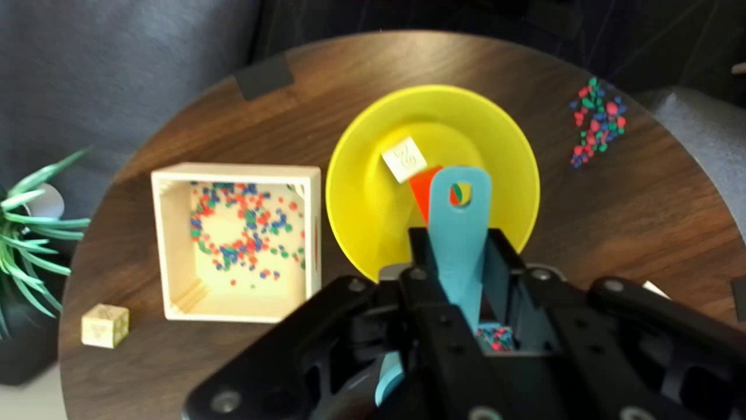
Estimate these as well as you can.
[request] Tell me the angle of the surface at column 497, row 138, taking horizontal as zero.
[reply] around 50 degrees
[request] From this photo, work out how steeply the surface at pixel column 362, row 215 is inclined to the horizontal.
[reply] around 46 degrees
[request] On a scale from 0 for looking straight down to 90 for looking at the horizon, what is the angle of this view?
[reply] around 14 degrees
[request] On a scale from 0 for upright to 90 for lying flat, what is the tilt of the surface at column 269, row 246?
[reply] around 89 degrees
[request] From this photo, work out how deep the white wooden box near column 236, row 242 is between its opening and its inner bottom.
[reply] around 5.8 centimetres
